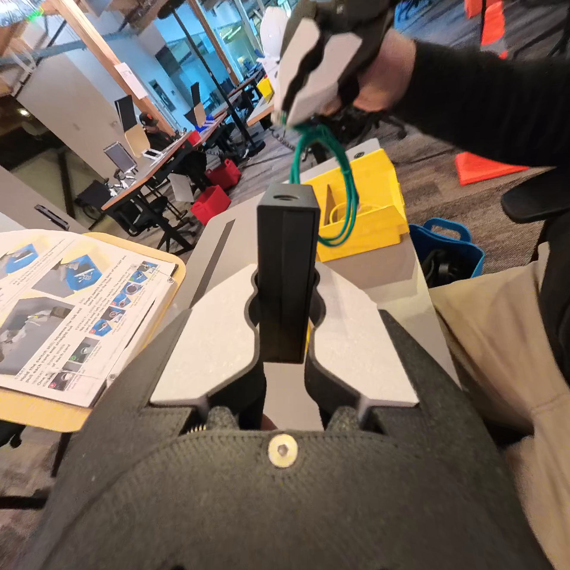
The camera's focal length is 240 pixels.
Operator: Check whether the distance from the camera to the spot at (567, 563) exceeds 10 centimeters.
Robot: yes
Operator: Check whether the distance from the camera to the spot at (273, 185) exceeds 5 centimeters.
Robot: yes
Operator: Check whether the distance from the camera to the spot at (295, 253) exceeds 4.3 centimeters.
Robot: yes
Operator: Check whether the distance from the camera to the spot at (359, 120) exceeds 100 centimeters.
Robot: yes
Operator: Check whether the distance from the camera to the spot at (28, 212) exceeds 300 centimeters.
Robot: yes
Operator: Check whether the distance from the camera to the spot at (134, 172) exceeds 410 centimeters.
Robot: no
